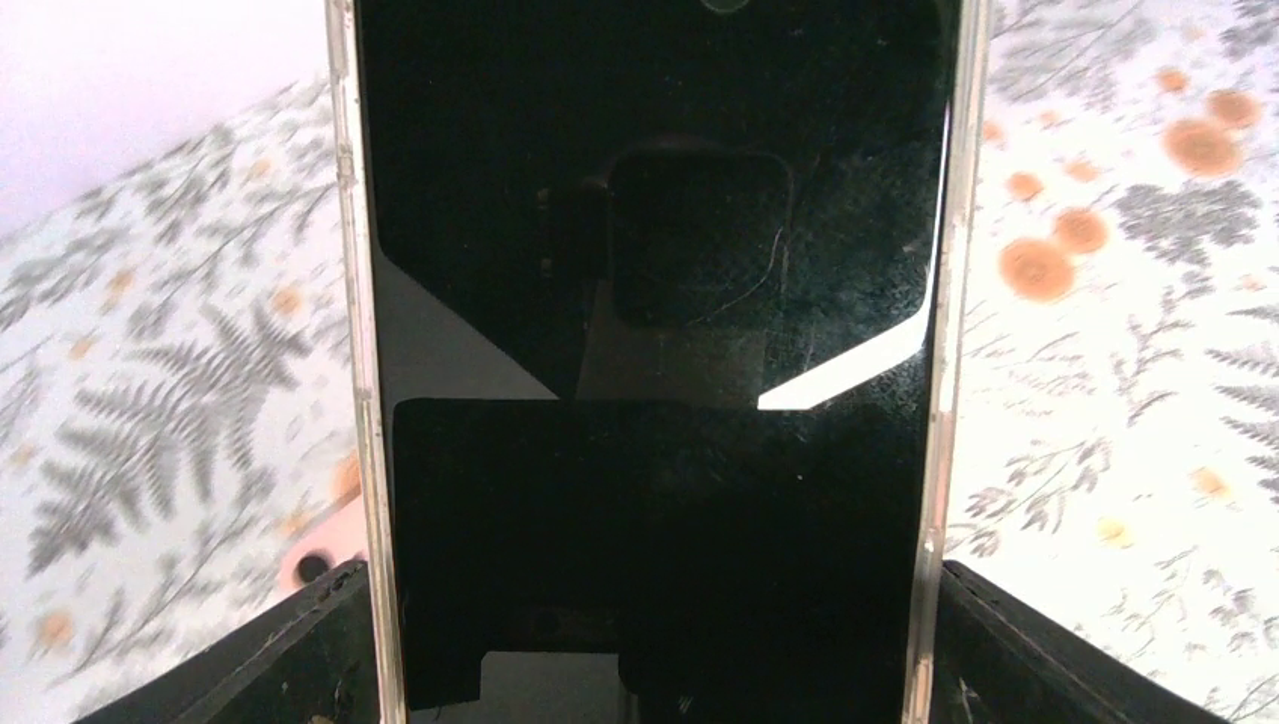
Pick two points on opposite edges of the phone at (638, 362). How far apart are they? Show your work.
Actual size: about 7.3 cm
Edge pixels: (353, 362), (955, 362)
Apparent size = 955 - 353 = 602 px
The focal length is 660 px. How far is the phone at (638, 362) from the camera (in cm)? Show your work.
Depth = focal length * actual size / apparent size = 660 * 7.3 / 602 = 8.0 cm
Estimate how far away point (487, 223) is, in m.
0.076
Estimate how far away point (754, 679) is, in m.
0.085
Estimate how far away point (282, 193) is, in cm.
38.1
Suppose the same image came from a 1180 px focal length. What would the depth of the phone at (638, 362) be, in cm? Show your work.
Depth = focal length * actual size / apparent size = 1180 * 7.3 / 602 = 14.3 cm
